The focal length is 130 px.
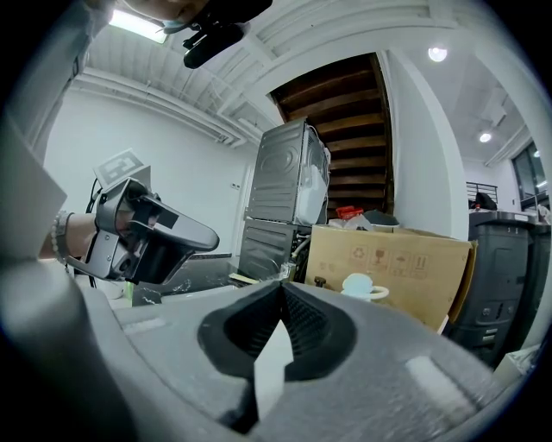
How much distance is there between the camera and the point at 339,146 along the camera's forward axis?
5.199ft

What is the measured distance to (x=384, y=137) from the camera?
47.23 inches

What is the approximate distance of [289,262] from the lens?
1.540 feet

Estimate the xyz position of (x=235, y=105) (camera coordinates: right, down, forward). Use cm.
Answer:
(-63.4, -168.4, 155.8)

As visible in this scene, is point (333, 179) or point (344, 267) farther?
point (333, 179)

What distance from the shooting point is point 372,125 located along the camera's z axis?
1153mm

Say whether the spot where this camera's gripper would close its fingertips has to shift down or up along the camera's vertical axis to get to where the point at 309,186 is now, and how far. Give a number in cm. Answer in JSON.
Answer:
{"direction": "up", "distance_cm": 28.7}

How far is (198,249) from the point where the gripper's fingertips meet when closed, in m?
0.092

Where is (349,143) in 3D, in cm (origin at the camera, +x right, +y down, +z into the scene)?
(96.7, -99.3, 148.9)

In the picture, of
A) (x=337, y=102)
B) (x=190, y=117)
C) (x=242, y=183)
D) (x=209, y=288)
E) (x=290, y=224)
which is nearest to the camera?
(x=209, y=288)

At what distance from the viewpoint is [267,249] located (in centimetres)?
95.4

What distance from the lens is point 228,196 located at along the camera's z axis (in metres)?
2.642

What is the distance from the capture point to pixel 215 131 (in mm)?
2096

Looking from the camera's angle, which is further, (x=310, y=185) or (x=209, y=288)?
(x=310, y=185)

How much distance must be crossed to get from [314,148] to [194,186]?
212.6 cm

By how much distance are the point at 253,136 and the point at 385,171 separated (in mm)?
2253

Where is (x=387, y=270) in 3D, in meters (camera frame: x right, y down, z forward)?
(0.318, 0.155, 0.297)

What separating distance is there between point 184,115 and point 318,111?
6.486 feet

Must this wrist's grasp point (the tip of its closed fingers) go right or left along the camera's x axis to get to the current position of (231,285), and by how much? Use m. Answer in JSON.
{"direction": "left", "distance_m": 0.208}

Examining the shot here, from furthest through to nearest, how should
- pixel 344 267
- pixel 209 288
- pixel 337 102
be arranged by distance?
pixel 337 102 → pixel 209 288 → pixel 344 267

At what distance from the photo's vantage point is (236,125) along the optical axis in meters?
1.853

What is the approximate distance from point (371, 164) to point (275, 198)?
1526 millimetres

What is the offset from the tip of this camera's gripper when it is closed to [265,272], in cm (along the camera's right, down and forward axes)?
(-8.9, 36.3, 83.4)

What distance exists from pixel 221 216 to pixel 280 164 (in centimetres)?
201.3

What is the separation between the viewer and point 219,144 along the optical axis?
7.631 ft

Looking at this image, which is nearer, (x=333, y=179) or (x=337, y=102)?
(x=337, y=102)

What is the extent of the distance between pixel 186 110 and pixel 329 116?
2.099 metres
